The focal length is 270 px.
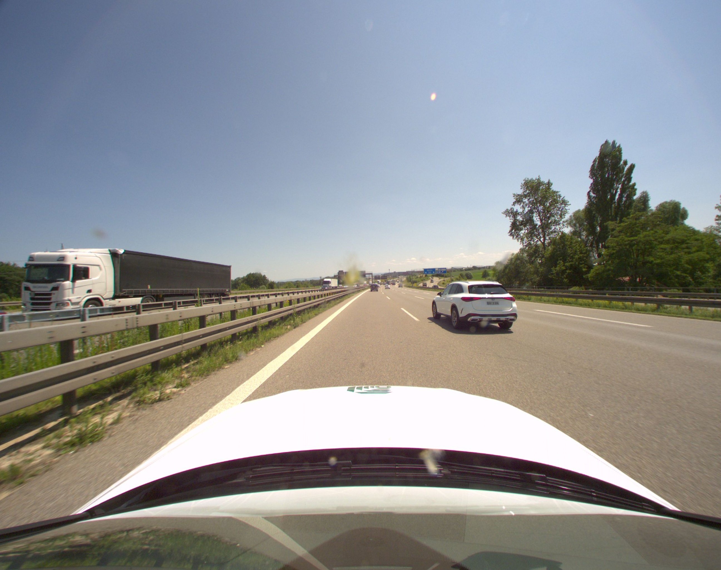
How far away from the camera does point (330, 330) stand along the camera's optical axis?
932 centimetres

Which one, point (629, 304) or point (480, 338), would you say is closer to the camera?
point (480, 338)

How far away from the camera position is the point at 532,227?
206ft

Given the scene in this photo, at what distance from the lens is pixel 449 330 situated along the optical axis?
9007 mm

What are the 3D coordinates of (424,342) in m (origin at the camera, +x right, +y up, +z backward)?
(1.56, -1.55, -7.16)

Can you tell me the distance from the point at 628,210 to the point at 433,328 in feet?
222

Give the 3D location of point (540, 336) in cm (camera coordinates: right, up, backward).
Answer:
(507, -151, -782)

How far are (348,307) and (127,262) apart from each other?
14.7 metres

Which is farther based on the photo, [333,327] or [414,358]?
[333,327]

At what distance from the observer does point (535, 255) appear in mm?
64618

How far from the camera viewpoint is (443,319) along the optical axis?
10.6m

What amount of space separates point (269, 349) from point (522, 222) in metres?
73.6

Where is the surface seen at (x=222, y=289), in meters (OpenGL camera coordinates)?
(-15.24, -0.67, -28.67)

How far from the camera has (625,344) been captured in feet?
22.0

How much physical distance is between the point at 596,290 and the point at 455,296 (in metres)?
38.6

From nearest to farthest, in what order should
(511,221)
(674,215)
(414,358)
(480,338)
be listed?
(414,358), (480,338), (674,215), (511,221)

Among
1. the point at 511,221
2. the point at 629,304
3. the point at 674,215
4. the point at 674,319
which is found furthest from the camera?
the point at 511,221

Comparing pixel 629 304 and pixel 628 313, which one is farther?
pixel 629 304

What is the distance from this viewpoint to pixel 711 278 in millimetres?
28052

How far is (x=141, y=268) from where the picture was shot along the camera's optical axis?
61.3ft

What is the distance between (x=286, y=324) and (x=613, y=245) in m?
42.8

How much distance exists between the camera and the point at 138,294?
60.2 ft

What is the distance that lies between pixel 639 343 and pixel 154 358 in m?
10.5
